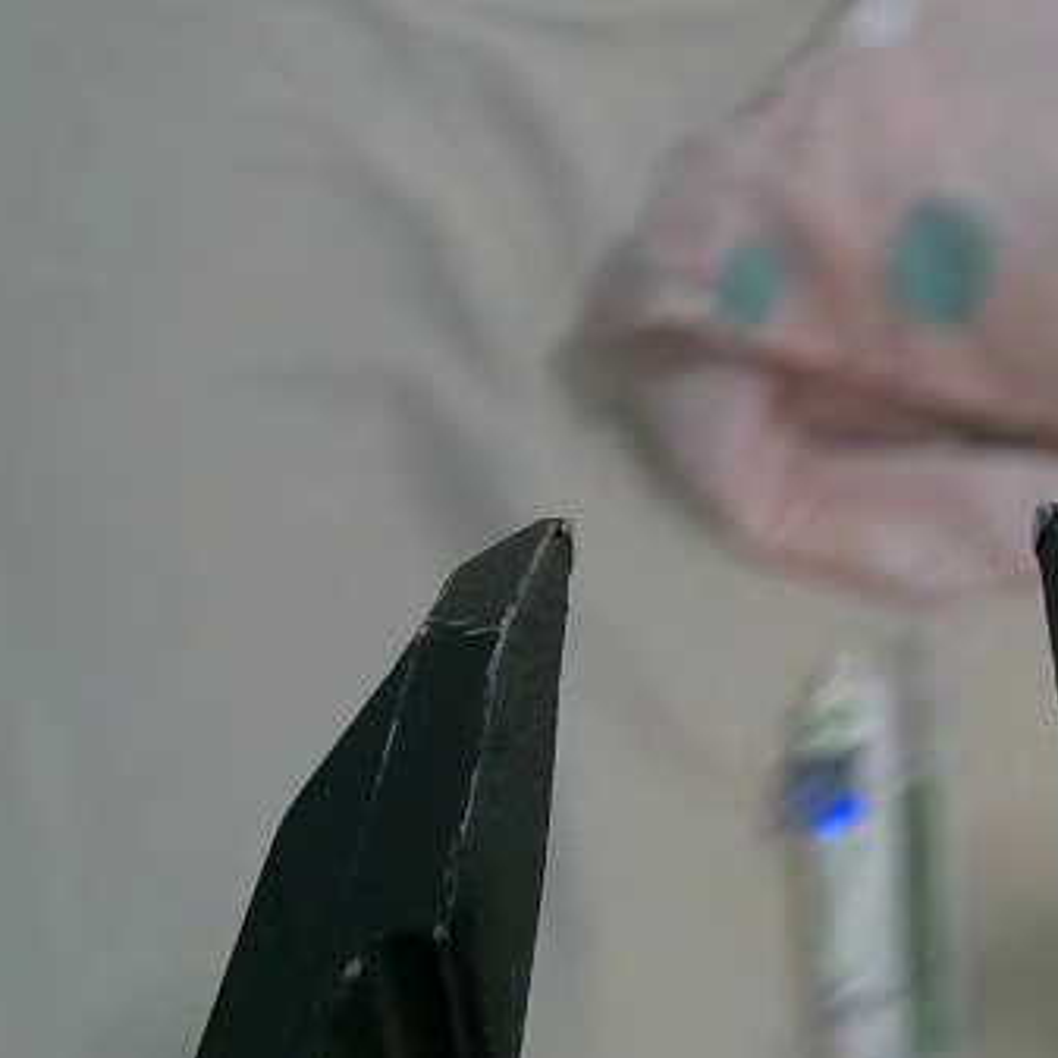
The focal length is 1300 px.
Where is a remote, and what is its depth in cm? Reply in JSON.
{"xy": [861, 905], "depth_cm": 36.6}
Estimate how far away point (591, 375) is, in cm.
50.1
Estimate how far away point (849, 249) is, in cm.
42.2
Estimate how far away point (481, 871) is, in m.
0.078
